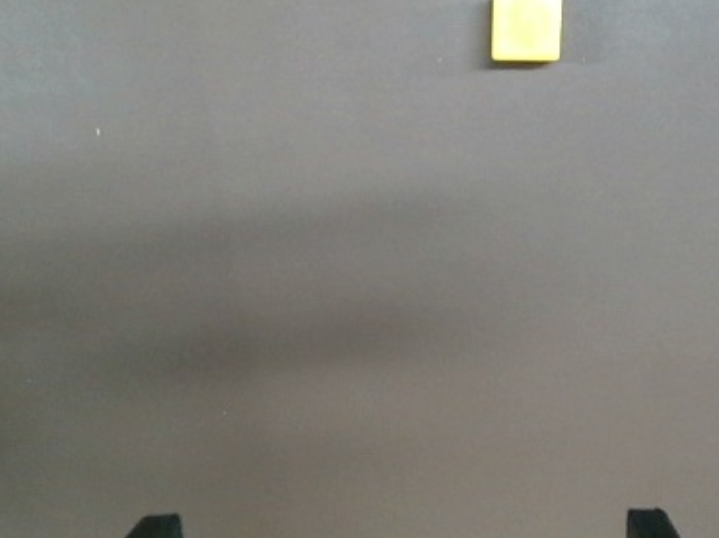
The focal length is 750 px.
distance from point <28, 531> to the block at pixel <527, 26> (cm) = 64.7
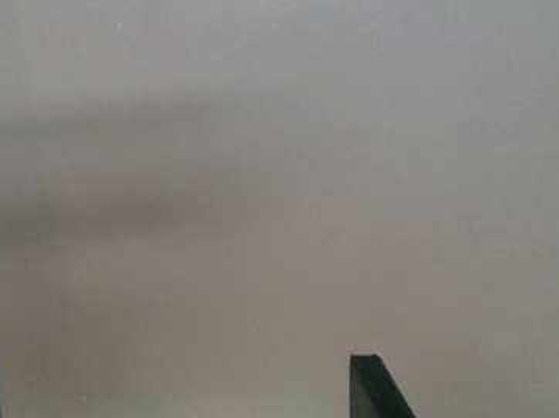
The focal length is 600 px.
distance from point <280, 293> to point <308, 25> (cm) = 29.4
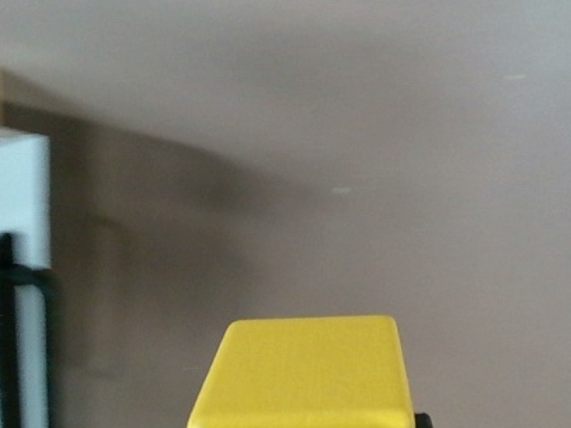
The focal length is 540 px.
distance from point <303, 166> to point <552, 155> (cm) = 18.9
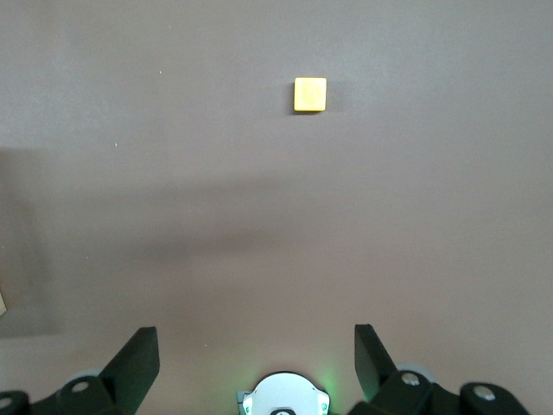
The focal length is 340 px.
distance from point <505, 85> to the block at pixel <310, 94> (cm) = 33.2
